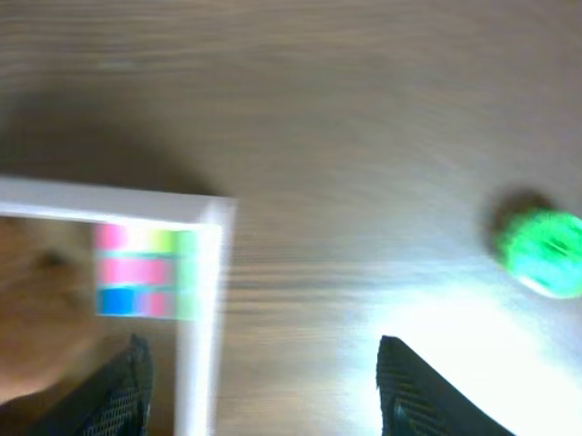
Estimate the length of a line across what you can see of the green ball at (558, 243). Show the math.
True size ≈ 5.1 cm
Endpoints: (532, 287), (575, 217)
Apparent size = √((575 − 532)² + (287 − 217)²) = 82 px
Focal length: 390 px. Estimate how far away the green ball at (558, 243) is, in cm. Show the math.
Distance = focal length × true size ÷ apparent size = 390 × 5.1 ÷ 82 = 24.3 cm
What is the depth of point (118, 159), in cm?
26.6
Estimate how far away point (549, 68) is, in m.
0.25
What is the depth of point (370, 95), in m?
0.25
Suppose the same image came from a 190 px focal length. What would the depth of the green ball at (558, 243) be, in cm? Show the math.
Distance = focal length × true size ÷ apparent size = 190 × 5.1 ÷ 82 = 11.8 cm
